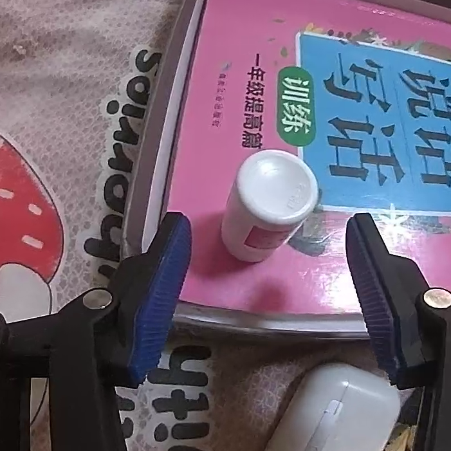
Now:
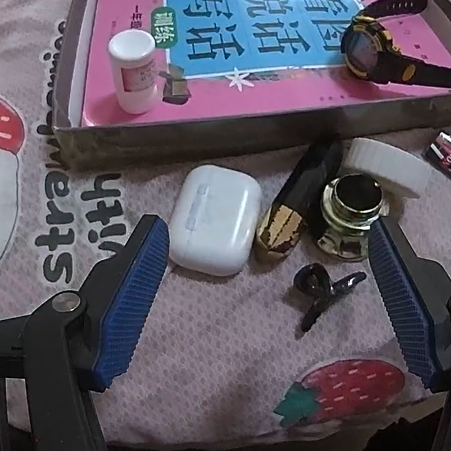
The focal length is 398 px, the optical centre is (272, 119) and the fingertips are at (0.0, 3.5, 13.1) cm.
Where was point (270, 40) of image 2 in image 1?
[436, 164]
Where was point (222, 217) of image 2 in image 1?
[349, 446]
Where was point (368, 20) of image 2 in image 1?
out of view
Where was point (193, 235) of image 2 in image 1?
out of view
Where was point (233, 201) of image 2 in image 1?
[366, 425]
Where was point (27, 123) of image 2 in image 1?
[70, 230]
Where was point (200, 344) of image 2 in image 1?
out of view
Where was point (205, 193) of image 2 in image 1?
[335, 414]
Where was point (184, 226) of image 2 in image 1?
out of view
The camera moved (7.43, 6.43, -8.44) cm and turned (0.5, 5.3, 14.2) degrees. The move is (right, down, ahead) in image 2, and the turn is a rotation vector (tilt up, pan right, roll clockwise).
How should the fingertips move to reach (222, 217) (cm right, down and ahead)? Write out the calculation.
Same point in image 1: (349, 446)
Lens distortion: too large to triangulate
Depth ≈ 19.7 cm
Right of the camera ≈ -2.5 cm
Down from the camera ≈ 5.0 cm
From the fingertips = (right, down, depth) - fingertips = (-2.5, 5.0, 19.7) - (0.0, 3.5, 13.1) = (-2.5, 1.5, 6.6) cm
Between the fingers? no
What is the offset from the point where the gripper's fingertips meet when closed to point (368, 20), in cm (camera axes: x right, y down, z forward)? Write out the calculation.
Same point in image 1: out of view, so can't triangulate
Depth ≈ 25.8 cm
Right of the camera ≈ 6.5 cm
Down from the camera ≈ -6.7 cm
From the fingertips = (right, down, depth) - fingertips = (6.5, -6.7, 25.8) - (0.0, 3.5, 13.1) = (6.5, -10.2, 12.7) cm
Between the fingers? no
